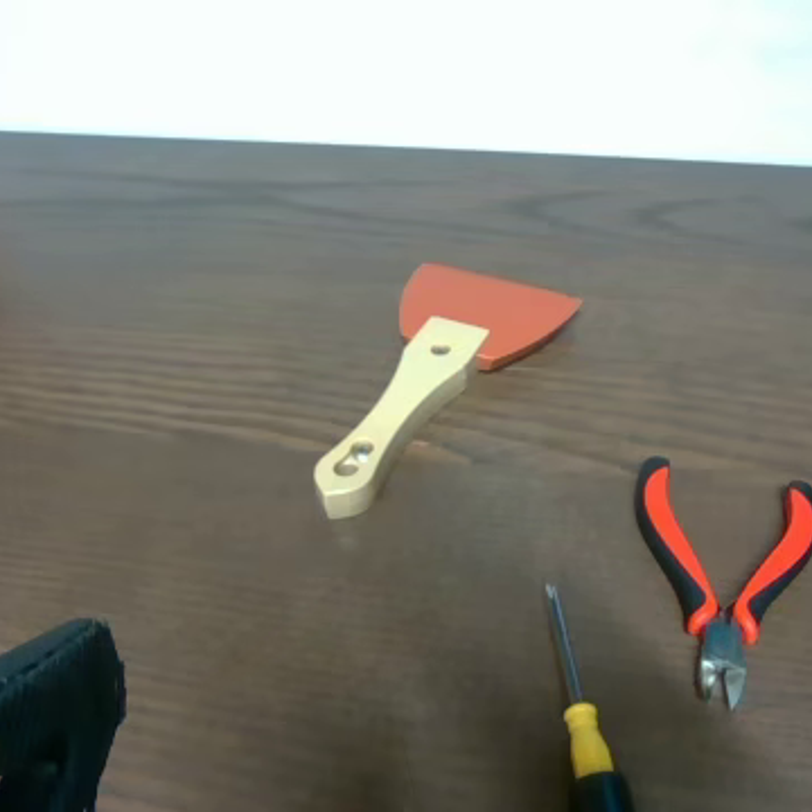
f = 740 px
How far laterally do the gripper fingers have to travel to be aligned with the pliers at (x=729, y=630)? 3.4 inches right
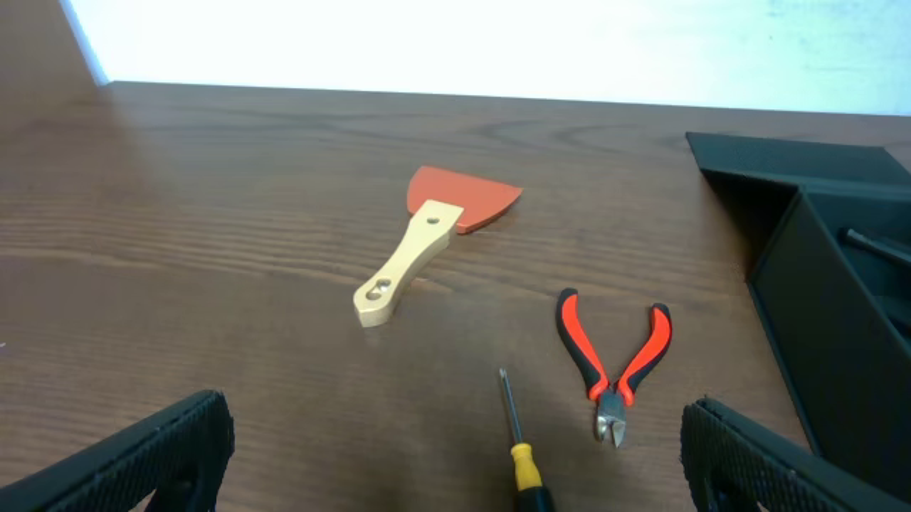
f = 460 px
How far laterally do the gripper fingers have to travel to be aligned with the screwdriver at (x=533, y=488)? 1.4 inches right
